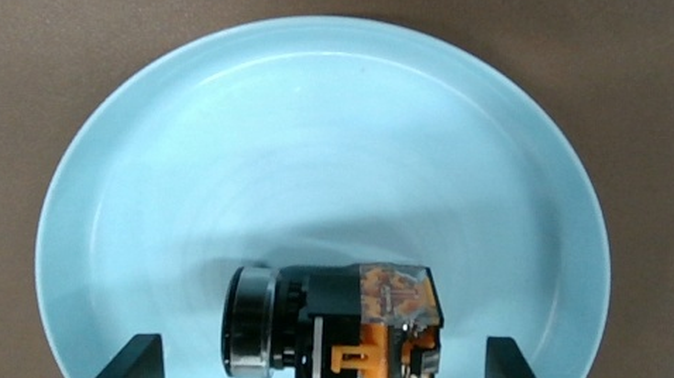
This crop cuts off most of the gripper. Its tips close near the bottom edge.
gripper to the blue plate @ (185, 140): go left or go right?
left

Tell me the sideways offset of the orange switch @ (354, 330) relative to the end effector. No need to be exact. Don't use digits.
right: one centimetre

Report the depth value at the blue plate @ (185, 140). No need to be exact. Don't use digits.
eighteen centimetres

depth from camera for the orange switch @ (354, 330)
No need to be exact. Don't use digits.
sixteen centimetres

